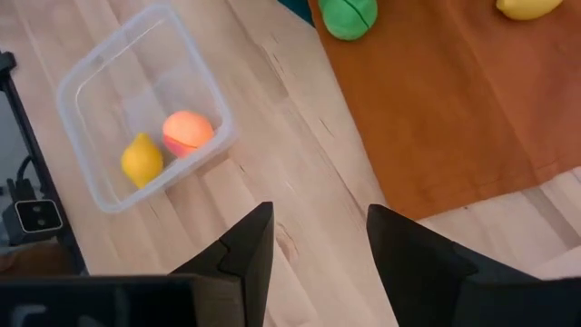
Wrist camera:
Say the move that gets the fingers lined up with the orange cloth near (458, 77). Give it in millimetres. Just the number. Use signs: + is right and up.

(147, 38)

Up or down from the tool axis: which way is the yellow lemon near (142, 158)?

down

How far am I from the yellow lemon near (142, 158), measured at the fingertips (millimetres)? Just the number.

271

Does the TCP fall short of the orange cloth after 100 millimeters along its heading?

Yes

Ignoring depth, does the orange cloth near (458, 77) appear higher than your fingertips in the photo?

Yes

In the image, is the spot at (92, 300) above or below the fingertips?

Below

